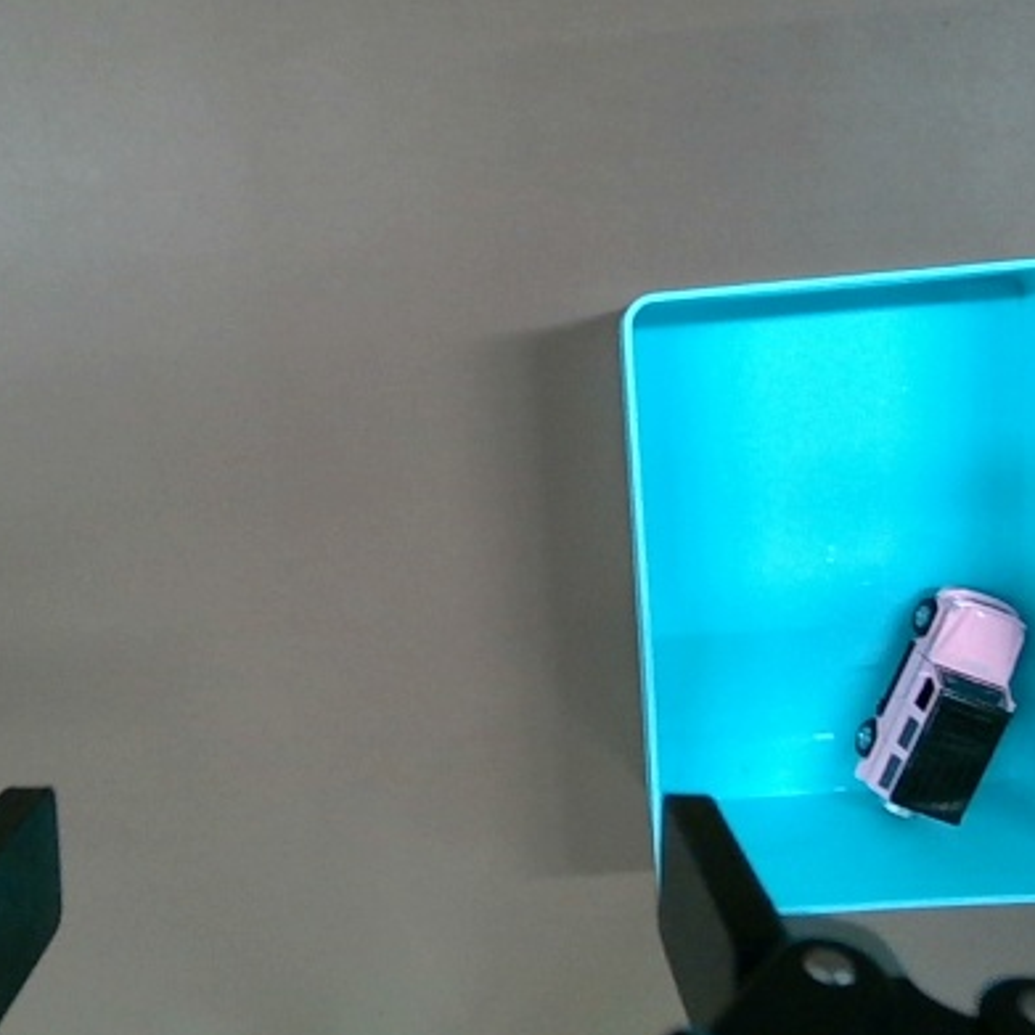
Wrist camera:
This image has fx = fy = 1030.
<question>On a crowded shelf, which would be easier to squeeze into a gap, the pink jeep toy or the teal bin located at column 858, row 446?
A) the teal bin
B) the pink jeep toy</question>
<answer>B) the pink jeep toy</answer>
<question>If the left and right halves of the photo were swapped, would the pink jeep toy end up in the right half?
A) no
B) yes</question>
<answer>A) no</answer>
<question>Is a small leftward camera yaw a good way to centre the teal bin located at column 858, row 446?
A) no
B) yes</question>
<answer>A) no</answer>
<question>If one sentence says the pink jeep toy is not left of centre and another says the pink jeep toy is not right of centre, which sentence is wrong, the first or the second?
A) the first
B) the second</question>
<answer>B) the second</answer>
<question>If both were equally far from the lens, would the teal bin located at column 858, row 446 block less of the view behind it than the pink jeep toy?
A) no
B) yes</question>
<answer>A) no</answer>
